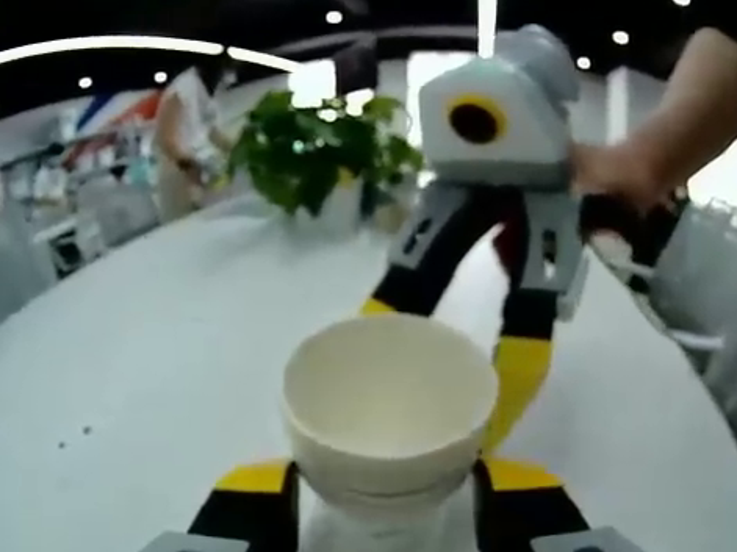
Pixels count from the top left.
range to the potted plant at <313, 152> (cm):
54.1
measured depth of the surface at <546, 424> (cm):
20.9
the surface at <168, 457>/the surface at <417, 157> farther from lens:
surface at <417, 157>
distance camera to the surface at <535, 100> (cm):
12.2
